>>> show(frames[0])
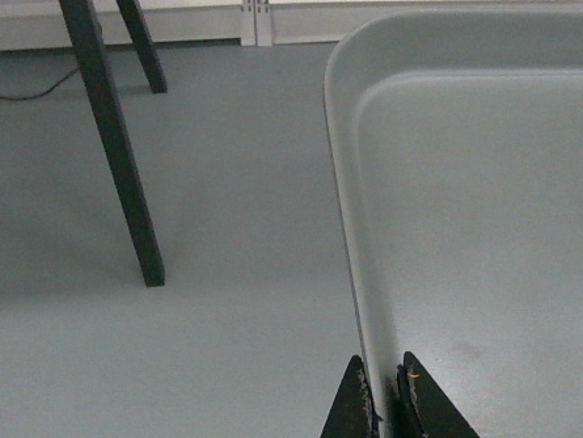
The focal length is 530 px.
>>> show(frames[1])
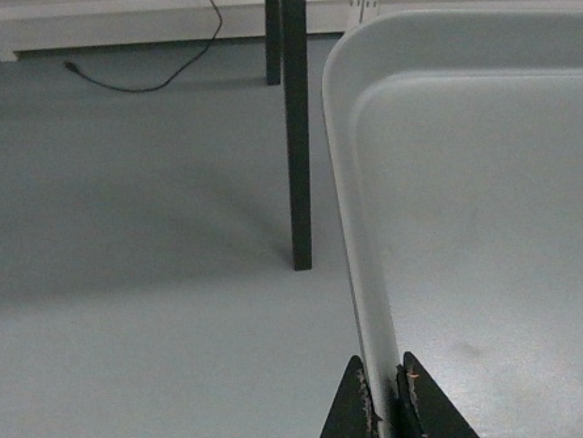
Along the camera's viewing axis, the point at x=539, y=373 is 10.1 centimetres out.
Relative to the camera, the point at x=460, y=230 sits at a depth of 12.3 centimetres.
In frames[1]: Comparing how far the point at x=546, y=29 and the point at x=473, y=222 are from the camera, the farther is the point at x=546, y=29.
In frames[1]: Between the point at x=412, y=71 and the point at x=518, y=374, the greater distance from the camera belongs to the point at x=412, y=71.
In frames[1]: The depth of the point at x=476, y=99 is 14.9 centimetres.
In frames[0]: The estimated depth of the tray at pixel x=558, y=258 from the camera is 11.7 centimetres.
